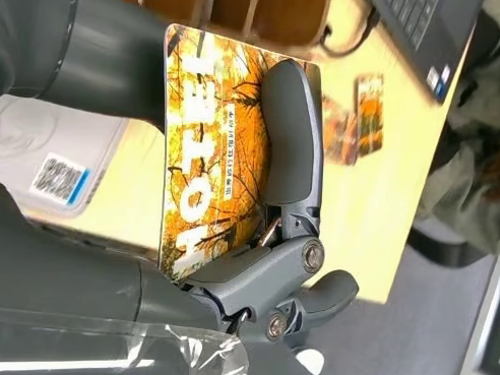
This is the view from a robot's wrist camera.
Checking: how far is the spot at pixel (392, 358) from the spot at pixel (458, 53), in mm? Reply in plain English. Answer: As the crow flies, the spot at pixel (392, 358) to the spot at pixel (458, 53) is 2261 mm.
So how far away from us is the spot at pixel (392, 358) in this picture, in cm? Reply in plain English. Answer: From where the picture was taken, the spot at pixel (392, 358) is about 244.2 cm away.
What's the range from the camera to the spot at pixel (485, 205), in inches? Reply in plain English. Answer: The spot at pixel (485, 205) sits 31.2 in from the camera.
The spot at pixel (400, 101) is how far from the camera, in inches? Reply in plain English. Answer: From the viewpoint of this photo, the spot at pixel (400, 101) is 20.2 in away.
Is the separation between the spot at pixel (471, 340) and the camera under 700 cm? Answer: Yep
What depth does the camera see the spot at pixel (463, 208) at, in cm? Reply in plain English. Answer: From the viewpoint of this photo, the spot at pixel (463, 208) is 82.0 cm away.
